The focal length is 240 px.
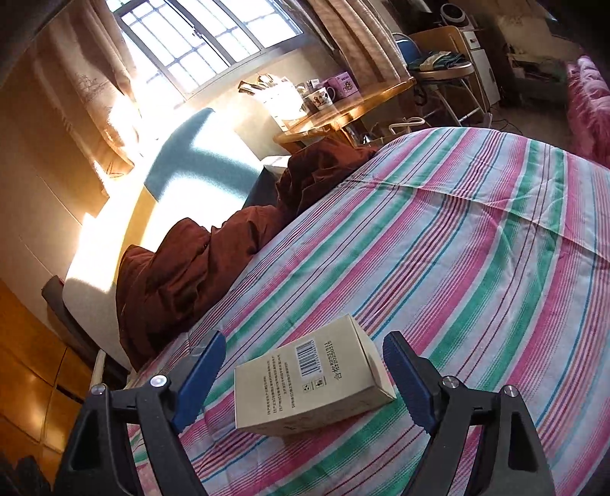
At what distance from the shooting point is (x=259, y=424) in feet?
0.395

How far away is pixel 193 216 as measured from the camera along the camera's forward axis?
77.0cm

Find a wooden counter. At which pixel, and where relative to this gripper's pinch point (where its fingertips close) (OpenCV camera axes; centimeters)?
(343, 111), offset (13.2, -56.9, 53.1)

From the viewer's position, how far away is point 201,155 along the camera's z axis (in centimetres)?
72.6

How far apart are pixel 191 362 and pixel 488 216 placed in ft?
0.835

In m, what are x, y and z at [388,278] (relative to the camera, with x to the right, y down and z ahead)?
(0.076, 0.009, 0.202)

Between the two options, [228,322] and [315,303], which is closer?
[315,303]

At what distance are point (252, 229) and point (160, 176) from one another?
0.611 metres

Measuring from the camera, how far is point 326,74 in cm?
96.3

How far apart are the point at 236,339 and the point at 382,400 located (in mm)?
187

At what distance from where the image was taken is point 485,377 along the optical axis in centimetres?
10.3

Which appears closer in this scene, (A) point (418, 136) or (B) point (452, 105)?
(A) point (418, 136)

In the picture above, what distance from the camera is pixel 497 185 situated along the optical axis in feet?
0.591

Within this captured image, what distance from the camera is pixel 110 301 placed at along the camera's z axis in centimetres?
73.9

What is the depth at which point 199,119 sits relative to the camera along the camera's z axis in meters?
0.696

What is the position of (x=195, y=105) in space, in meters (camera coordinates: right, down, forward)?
(-0.481, -0.719, 0.766)

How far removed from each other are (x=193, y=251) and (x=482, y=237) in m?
0.359

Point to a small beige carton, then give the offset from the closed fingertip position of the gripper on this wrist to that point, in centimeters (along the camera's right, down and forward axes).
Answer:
(311, 385), offset (0.3, 3.0, -0.7)

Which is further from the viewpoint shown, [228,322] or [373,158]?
[373,158]
